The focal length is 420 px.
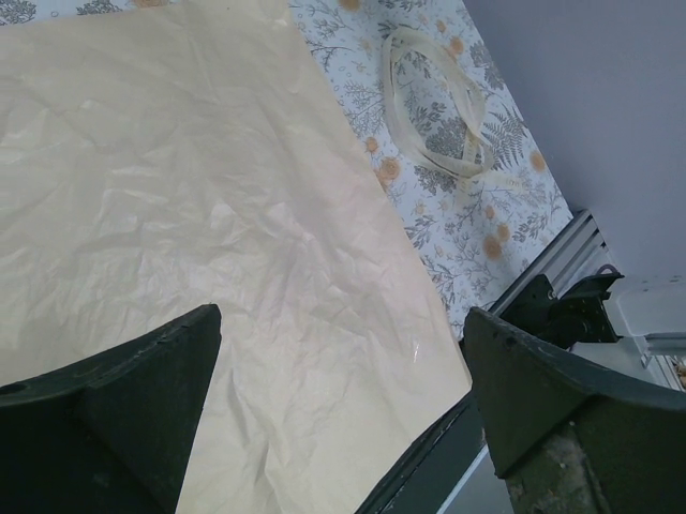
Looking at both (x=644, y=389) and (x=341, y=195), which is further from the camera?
(x=341, y=195)

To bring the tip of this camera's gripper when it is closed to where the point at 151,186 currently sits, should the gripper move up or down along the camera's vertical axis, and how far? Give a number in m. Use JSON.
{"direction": "up", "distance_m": 0.088}

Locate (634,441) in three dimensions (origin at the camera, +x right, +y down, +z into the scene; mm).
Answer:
(43, 27, 62)

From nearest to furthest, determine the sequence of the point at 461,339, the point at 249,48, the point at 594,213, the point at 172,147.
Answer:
the point at 172,147 → the point at 249,48 → the point at 461,339 → the point at 594,213

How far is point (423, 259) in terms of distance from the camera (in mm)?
547

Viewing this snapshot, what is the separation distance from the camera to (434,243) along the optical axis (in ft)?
1.847

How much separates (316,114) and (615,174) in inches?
21.53

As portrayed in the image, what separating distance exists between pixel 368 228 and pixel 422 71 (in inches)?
10.96

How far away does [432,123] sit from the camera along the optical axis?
0.602 meters

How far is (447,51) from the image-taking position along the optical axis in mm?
648

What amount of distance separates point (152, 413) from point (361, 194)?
0.433 m

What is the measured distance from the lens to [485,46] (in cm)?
71.1

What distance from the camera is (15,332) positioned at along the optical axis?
0.318 meters

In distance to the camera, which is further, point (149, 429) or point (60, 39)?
point (60, 39)

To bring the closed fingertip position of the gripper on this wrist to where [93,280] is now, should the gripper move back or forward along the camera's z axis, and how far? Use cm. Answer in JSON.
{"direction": "forward", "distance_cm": 20.1}

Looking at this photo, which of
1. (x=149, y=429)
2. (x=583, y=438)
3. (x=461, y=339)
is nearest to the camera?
(x=583, y=438)

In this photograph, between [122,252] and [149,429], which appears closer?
[149,429]

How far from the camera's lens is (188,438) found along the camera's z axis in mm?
121

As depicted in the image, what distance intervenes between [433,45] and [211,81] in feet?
1.204

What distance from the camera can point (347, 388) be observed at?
454 millimetres

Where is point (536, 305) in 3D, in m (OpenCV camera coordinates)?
(0.272, 0.064, 0.590)

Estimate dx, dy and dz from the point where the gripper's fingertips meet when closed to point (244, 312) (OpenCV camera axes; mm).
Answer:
(-97, 31, 264)

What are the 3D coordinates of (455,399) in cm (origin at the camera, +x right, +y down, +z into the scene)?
(13.8, 17.4, 52.1)

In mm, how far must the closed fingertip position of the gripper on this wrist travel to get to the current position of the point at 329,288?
316

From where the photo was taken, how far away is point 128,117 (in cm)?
38.8

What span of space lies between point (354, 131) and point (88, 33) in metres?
0.292

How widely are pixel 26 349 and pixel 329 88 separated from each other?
413 millimetres
